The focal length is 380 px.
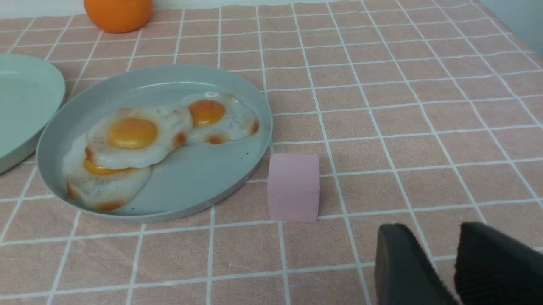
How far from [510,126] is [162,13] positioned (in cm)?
42.4

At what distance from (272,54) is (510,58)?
25.9 cm

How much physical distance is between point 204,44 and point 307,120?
0.18 metres

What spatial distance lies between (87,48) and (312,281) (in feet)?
1.23

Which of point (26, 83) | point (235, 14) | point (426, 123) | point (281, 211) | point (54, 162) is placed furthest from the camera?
point (235, 14)

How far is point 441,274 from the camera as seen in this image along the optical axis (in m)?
0.24

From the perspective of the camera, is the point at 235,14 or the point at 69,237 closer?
the point at 69,237

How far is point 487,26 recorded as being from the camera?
0.47 m

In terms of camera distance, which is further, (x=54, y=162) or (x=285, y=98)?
(x=285, y=98)

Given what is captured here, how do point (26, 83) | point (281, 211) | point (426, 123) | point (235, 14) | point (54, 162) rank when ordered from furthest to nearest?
point (235, 14)
point (26, 83)
point (426, 123)
point (54, 162)
point (281, 211)

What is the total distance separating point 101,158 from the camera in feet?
0.94

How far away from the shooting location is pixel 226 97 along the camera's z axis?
364mm

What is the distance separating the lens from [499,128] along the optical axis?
34.0 cm

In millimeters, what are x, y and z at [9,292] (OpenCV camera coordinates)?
(-167, 82, 237)

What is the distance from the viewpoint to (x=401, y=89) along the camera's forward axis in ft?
1.25

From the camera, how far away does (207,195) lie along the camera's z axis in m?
0.29

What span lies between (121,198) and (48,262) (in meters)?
0.06

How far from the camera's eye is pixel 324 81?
0.39 metres

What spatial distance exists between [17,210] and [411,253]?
293 millimetres

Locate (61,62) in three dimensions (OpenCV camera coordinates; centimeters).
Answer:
(-23.9, -10.7, 42.3)

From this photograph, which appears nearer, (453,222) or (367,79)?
(453,222)

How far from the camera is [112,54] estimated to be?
0.43m

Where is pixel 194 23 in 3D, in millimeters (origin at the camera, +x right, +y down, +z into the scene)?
(-107, -172, 484)
